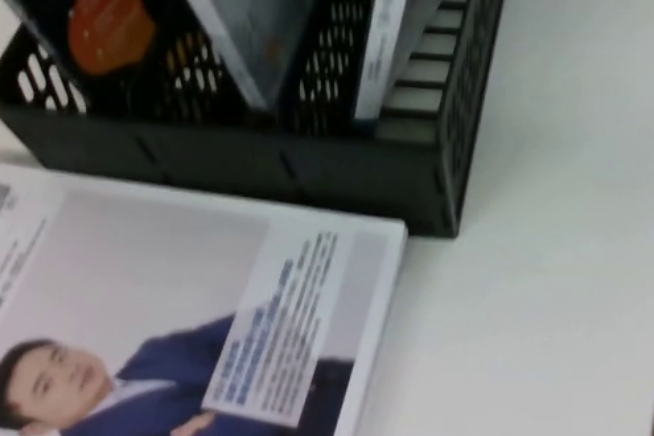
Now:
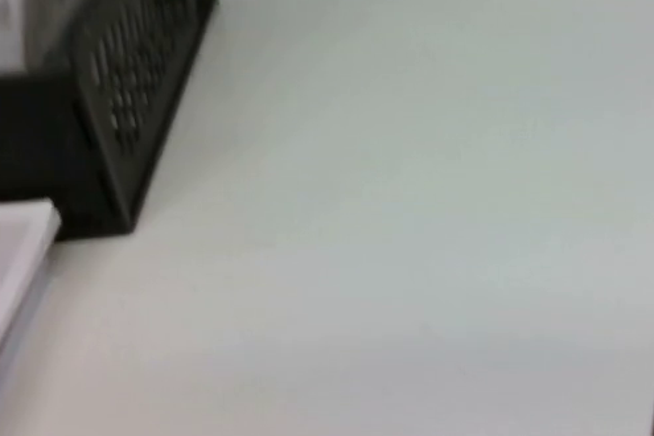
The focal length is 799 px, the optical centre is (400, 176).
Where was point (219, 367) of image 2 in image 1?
[535, 393]
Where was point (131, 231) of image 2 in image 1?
[456, 236]
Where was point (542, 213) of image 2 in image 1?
out of view
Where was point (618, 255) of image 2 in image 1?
out of view
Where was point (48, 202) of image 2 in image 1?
[401, 223]
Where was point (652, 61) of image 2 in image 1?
out of view
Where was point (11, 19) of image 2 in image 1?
[381, 74]
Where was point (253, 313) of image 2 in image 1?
[560, 344]
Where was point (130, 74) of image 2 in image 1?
[464, 100]
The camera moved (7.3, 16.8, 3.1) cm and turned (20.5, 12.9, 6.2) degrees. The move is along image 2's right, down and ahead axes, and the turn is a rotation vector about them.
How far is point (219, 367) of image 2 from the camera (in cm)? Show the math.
In image 1: (535, 393)
Lens distortion: small
Without the rotation = (535, 393) rotated by (-20.5, -12.9, -6.2) degrees = (404, 733)
Disparity in y = 733 - 367 = 366 px
Pixels from centre = 733 - 176 = 557 px
Depth = (focal length * move down - pixels from centre * move ahead) / disparity = (799 * 16.8 - 557 * 3.1) / 366 = (13423.2 - 1726.7) / 366 = 11696.5 / 366 = 32.0 cm
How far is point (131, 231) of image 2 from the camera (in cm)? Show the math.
In image 1: (456, 236)
Lens distortion: small
Without the rotation = (456, 236) rotated by (-20.5, -12.9, -6.2) degrees = (294, 551)
Disparity in y = 551 - 231 = 320 px
Pixels from centre = 551 - 176 = 375 px
Depth = (focal length * move down - pixels from centre * move ahead) / disparity = (799 * 16.8 - 375 * 3.1) / 320 = (13423.2 - 1162.5) / 320 = 12260.7 / 320 = 38.3 cm
